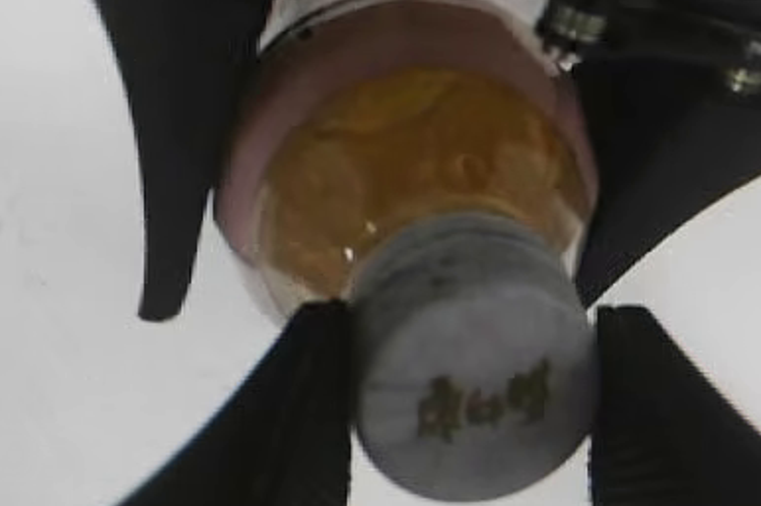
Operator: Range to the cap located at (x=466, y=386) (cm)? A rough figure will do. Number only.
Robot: 10
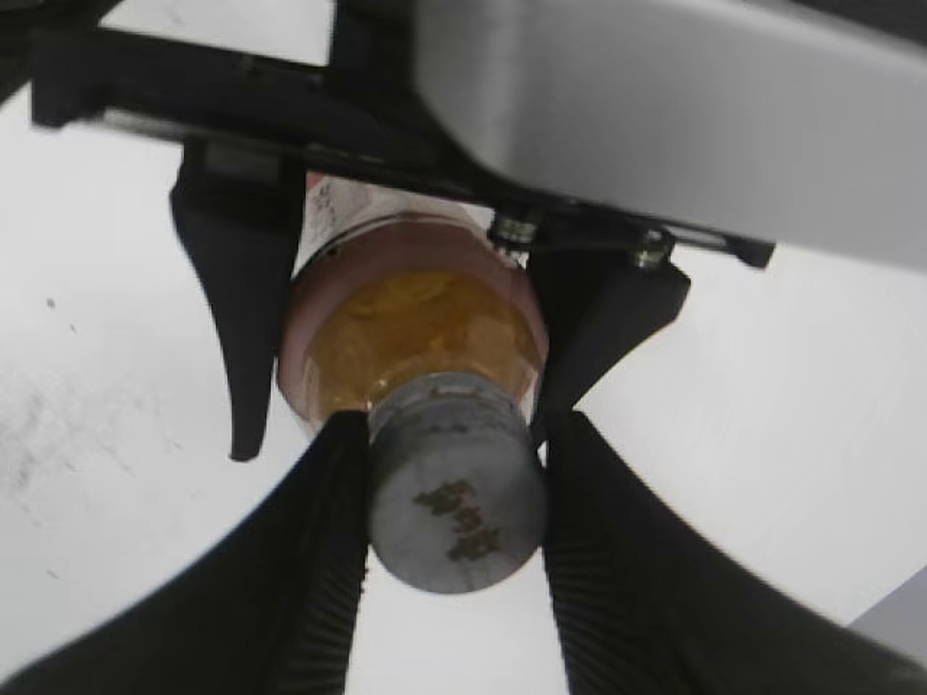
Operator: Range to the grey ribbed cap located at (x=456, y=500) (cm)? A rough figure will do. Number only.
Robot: 10
